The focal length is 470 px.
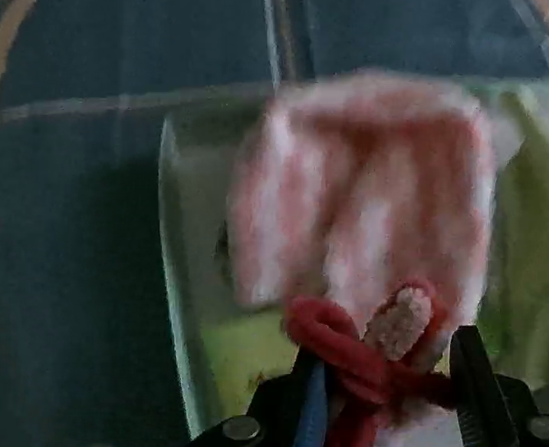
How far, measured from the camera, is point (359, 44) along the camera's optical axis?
27.2 centimetres

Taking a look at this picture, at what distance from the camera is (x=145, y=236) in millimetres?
222

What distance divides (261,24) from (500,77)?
157 mm

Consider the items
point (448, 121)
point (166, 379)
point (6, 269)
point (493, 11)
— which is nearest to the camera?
point (448, 121)

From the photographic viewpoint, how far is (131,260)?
217 millimetres

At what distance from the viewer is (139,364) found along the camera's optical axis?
197mm

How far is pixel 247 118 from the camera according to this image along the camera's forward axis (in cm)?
24.8

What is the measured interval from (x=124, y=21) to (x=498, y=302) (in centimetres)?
28.0

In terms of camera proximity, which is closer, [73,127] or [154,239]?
[154,239]

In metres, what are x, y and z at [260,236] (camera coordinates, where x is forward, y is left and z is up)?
(0.175, 0.005, -0.005)

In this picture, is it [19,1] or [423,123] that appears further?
[19,1]

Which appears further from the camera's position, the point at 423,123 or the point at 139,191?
the point at 139,191

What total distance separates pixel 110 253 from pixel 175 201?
0.134ft

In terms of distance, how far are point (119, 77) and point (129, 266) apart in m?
0.119

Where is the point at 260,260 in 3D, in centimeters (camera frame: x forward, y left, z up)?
(17.6, 0.5, -1.4)

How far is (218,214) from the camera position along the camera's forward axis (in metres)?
0.222

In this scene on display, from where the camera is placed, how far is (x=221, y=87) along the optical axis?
0.848 feet

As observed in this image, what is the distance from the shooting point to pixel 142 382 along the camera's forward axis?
19.3 centimetres

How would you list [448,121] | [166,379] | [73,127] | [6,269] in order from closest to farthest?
[448,121], [166,379], [6,269], [73,127]

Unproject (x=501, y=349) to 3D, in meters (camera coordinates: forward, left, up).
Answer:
(0.173, -0.091, -0.053)

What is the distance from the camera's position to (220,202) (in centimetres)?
22.5

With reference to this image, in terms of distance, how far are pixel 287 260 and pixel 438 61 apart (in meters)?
0.174

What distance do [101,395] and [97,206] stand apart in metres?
0.091
